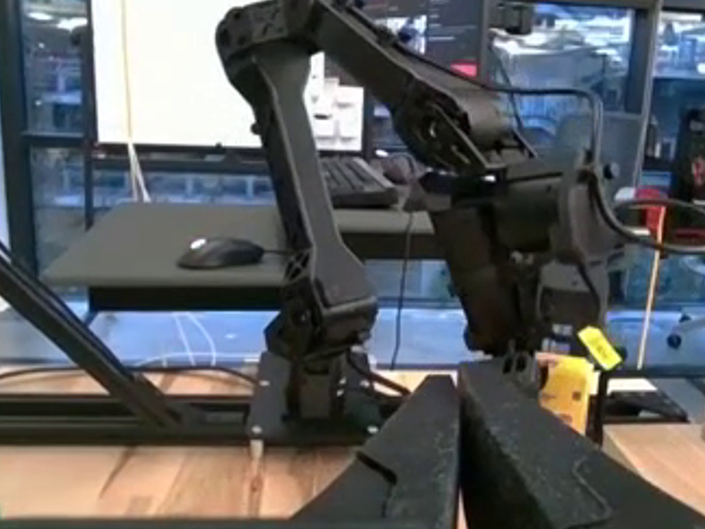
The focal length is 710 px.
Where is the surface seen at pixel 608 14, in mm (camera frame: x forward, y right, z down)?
(3388, 1265, -1236)

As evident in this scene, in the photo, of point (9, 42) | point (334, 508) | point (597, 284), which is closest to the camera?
point (334, 508)

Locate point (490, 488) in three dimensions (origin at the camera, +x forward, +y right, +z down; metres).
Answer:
(0.081, 0.016, 0.026)

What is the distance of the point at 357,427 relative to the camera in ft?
2.192

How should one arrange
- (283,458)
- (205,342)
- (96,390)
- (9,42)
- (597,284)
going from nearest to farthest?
(597,284)
(283,458)
(96,390)
(205,342)
(9,42)

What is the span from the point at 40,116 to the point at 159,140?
0.675 meters

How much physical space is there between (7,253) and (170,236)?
58.5 cm

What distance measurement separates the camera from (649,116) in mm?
3502

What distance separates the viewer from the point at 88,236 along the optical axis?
121.5 centimetres

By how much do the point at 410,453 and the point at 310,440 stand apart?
0.603 meters

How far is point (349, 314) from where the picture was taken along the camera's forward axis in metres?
0.638

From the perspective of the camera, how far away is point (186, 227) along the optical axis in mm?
1315

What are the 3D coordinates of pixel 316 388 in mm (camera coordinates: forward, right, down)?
(670, -33, 118)

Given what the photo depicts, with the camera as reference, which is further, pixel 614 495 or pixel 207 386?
pixel 207 386

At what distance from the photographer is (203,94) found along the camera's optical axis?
324.9cm

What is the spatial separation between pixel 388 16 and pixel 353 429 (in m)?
0.830

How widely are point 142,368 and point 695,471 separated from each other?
62.7 cm

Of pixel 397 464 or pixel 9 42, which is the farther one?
pixel 9 42

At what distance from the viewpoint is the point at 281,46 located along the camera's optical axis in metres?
0.648

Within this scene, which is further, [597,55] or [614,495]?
[597,55]

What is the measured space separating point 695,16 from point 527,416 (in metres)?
3.969

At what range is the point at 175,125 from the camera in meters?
3.276

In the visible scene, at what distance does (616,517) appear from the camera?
0.059m
